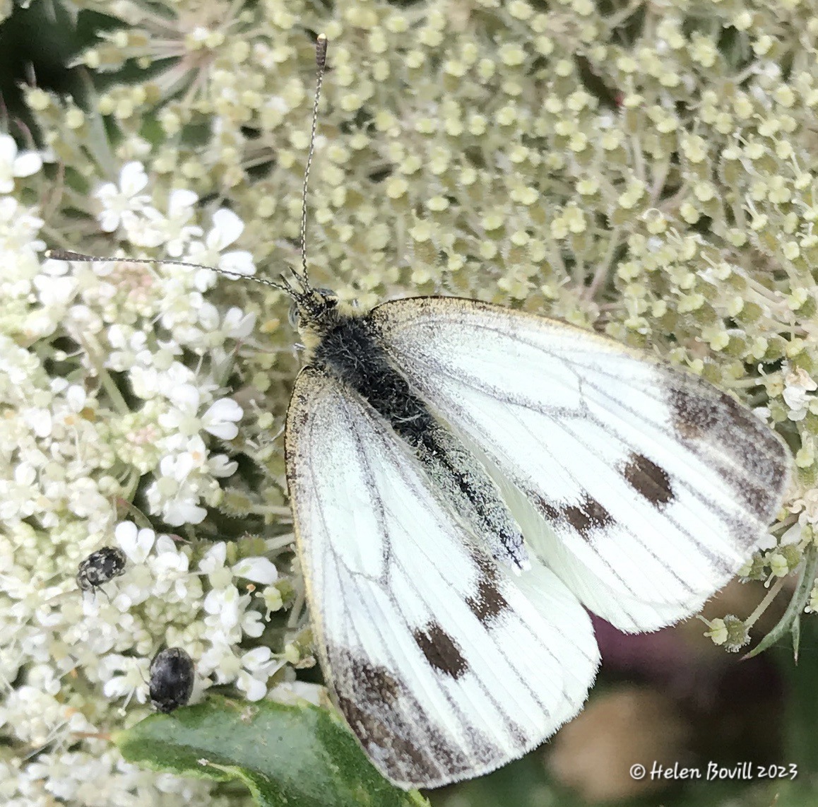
1. Can you estimate how far the white butterfly near (500, 513) is from pixel (623, 149)?
2.4 cm
2. Say the depth of the white butterfly near (500, 513).
7.4 cm
3. In this picture, how far from the camera is pixel (785, 595)?
8.1 cm
4. Length of the straight line joining pixel (785, 595) and pixel (749, 429)?
1.5 cm
5. Camera distance of pixel (370, 330)?
7.8 cm
